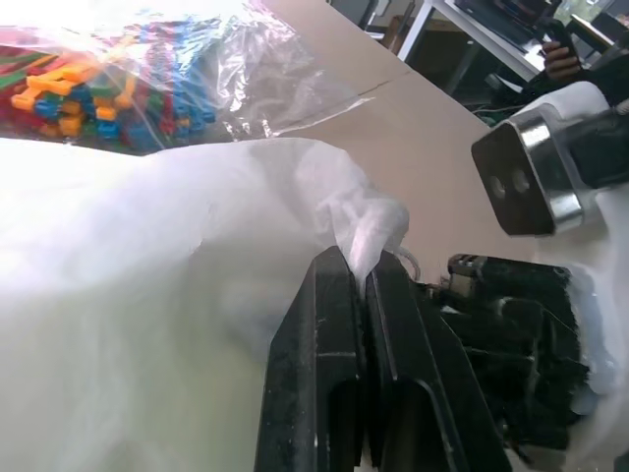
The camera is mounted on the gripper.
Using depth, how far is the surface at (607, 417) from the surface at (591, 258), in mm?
~41 millimetres

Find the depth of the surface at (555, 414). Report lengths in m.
0.098 metres, roughly.

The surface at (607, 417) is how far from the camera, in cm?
It's about 9.5 centimetres away.

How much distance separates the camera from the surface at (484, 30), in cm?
119.9 centimetres, roughly.

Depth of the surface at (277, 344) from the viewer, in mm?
Its depth is about 65 millimetres.

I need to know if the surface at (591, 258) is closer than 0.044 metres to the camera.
No

